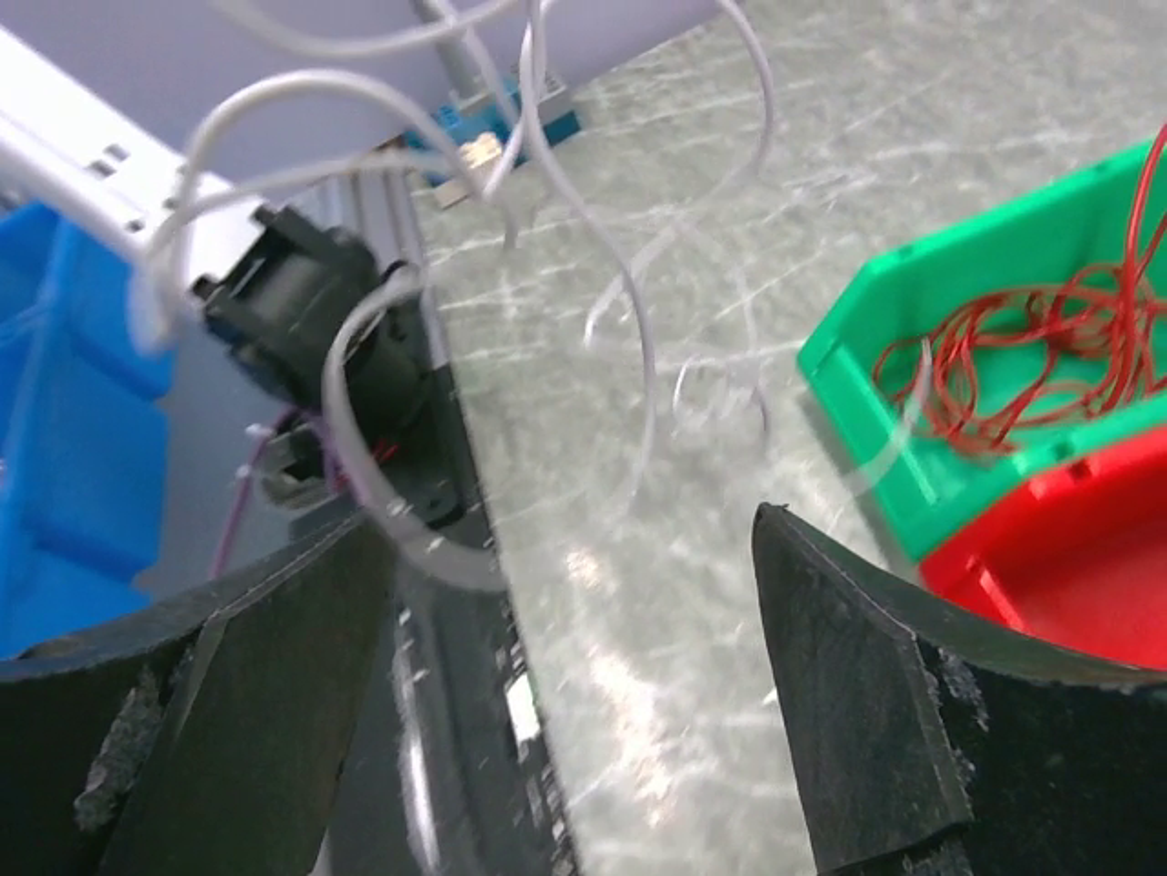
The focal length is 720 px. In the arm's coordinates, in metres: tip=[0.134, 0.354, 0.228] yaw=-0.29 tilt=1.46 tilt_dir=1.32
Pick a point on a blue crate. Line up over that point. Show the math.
Blue crate: pixel (73, 420)
Spot straight below the gripper: (743, 727)
Gap right in the image ≈ -0.385 m
Gap up in the image ≈ 0.187 m
Image right, in the arm's axes = (cos(yaw), sin(yaw)) = (cos(-0.29), sin(-0.29)) = (0.958, -0.286)
Image up, in the arm's axes = (-sin(yaw), cos(yaw)) = (0.286, 0.958)
Move = gap right × image right + gap up × image up = -0.385 × (0.958, -0.286) + 0.187 × (0.286, 0.958) = (-0.315, 0.289) m
New position = tip + move = (0.134, 0.354) + (-0.315, 0.289) = (-0.181, 0.643) m
Distance to move = √((-0.315)² + 0.289²) = 0.427 m
Already lined up (within 0.02 m)? 0.427 ≥ 0.02, so no
